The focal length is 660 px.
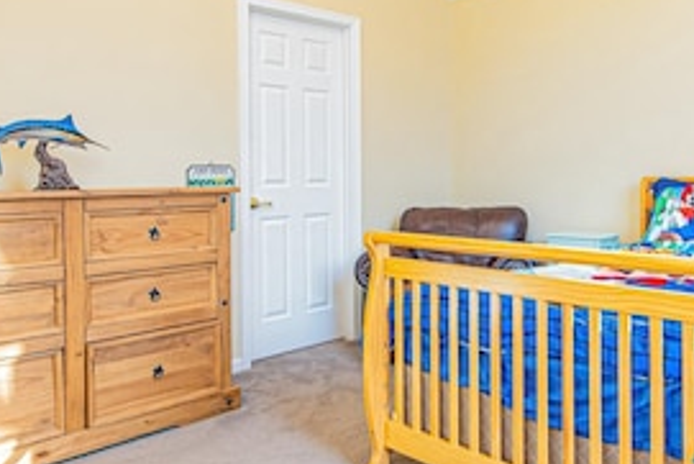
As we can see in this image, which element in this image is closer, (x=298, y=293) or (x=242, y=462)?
(x=242, y=462)

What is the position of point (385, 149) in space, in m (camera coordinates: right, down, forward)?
(0.28, -0.55, 4.29)

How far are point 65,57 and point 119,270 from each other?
3.33 feet

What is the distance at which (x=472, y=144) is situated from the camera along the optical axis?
14.8ft

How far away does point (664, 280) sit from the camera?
86.5 inches

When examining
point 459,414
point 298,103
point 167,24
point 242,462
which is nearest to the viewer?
point 459,414

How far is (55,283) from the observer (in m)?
2.70

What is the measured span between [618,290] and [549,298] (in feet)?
0.77

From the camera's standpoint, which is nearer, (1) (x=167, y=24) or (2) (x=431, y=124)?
(1) (x=167, y=24)

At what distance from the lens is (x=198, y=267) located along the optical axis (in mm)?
3016

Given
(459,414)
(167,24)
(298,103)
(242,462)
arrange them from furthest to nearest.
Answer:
(298,103), (167,24), (242,462), (459,414)

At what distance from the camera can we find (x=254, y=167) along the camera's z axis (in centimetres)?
383

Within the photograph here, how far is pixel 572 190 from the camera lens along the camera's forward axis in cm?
387

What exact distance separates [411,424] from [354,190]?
211 cm

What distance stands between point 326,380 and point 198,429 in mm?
705

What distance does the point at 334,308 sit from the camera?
4295 millimetres

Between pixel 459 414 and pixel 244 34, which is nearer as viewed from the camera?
pixel 459 414

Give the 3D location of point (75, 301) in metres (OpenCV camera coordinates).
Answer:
(-0.94, 0.23, 2.74)

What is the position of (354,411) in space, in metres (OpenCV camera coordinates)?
(0.07, 0.77, 3.05)

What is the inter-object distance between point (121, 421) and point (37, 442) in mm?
276

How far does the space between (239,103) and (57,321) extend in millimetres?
1431

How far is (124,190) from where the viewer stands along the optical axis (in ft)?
9.09

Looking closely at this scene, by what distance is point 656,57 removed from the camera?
333 cm
